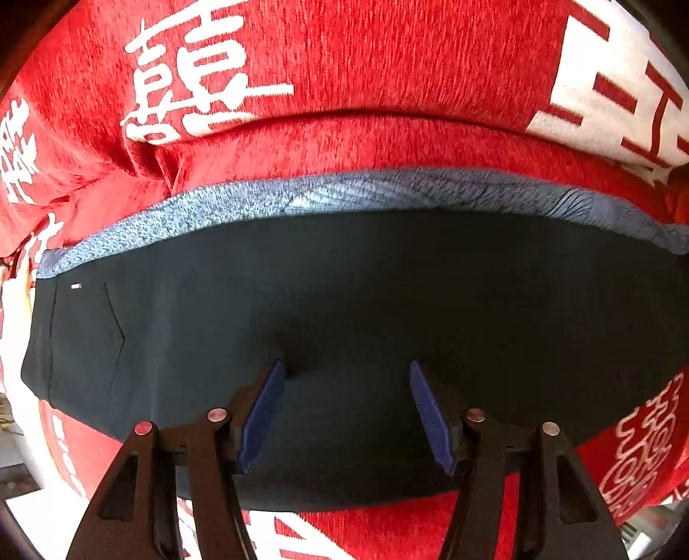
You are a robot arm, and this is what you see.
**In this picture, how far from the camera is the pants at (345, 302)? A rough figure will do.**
Depth: 5 in.

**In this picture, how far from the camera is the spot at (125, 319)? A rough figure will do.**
Depth: 6 in.

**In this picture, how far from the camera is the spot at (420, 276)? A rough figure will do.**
Depth: 5 in.

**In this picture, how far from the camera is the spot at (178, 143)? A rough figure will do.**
Depth: 7 in.

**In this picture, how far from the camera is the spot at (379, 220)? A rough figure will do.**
Depth: 6 in.

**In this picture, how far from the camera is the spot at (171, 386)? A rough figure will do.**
Depth: 5 in.

